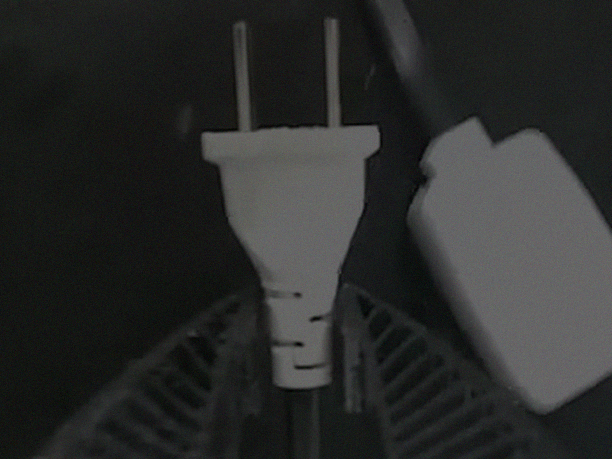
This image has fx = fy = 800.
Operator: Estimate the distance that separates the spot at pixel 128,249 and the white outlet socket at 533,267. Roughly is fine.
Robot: 8 cm
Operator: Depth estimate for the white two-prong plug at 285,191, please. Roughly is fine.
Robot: 11 cm
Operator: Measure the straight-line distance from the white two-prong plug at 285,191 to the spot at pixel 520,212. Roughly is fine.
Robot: 6 cm
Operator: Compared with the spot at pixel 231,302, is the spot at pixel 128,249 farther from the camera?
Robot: yes
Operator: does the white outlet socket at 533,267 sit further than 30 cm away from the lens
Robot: no
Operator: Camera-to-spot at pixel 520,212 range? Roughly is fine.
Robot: 15 cm
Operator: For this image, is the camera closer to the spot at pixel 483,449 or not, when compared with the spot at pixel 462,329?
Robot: yes
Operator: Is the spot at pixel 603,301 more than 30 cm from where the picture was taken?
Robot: no
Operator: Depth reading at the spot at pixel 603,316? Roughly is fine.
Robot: 15 cm
